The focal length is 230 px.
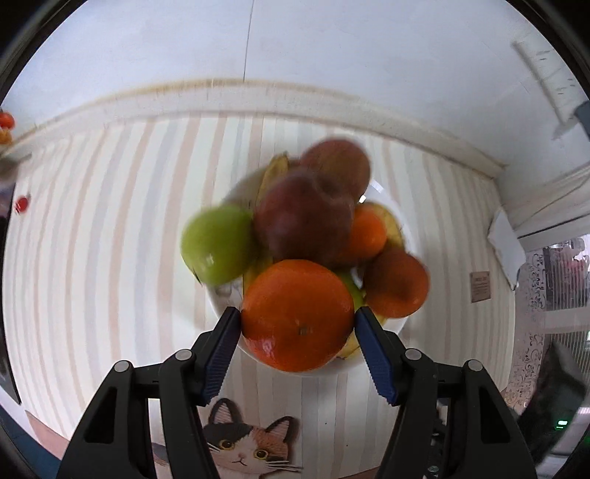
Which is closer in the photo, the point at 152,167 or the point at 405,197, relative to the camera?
the point at 152,167

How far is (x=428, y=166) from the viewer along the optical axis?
301mm

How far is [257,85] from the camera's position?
210mm

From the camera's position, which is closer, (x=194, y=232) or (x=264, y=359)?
(x=264, y=359)

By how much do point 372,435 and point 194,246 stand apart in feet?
0.950

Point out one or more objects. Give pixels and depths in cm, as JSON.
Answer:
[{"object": "orange", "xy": [396, 282], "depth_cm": 14.8}, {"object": "white bowl", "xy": [400, 324], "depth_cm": 20.1}]

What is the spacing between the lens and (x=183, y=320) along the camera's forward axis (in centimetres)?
18.9

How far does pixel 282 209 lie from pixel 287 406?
0.194 m

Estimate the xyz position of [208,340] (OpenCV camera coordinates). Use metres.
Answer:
(-0.035, 0.036, 0.081)

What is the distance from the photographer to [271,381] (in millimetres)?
194

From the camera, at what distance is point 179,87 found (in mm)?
189

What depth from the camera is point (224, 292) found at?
182 millimetres

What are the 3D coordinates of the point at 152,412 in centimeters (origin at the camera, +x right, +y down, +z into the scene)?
(-15.2, 17.2, 15.6)

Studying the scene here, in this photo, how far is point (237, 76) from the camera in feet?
0.650

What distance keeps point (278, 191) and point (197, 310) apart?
139 millimetres

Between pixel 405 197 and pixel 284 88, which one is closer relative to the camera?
pixel 284 88

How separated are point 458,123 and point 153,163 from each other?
1.431ft

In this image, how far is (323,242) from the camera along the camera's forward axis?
13.2cm
